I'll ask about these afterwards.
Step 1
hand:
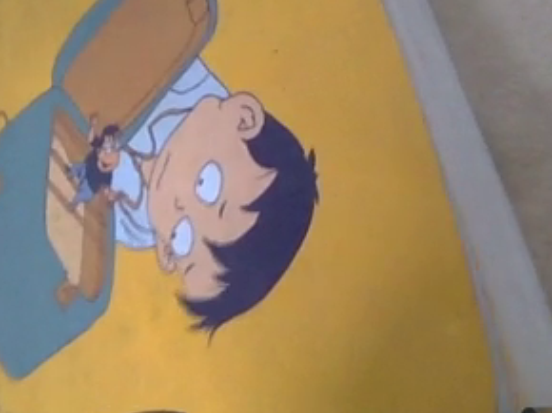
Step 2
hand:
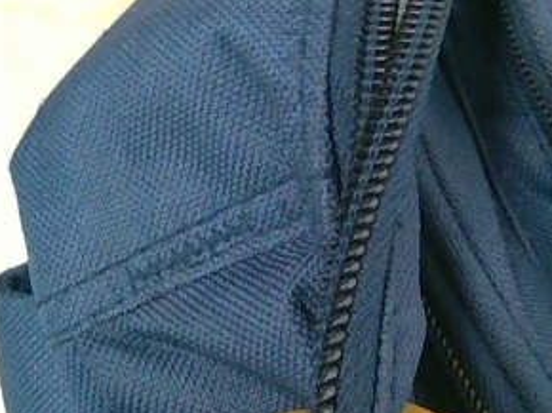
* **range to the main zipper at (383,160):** 7.6 cm.
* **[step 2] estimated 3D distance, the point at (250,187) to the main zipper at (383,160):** 1.8 cm.
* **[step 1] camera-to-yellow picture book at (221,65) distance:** 14.2 cm.
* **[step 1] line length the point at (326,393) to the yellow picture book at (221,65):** 6.3 cm.
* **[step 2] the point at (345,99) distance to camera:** 8.1 cm.
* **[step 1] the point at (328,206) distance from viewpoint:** 12.3 cm.
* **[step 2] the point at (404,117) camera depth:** 7.8 cm.
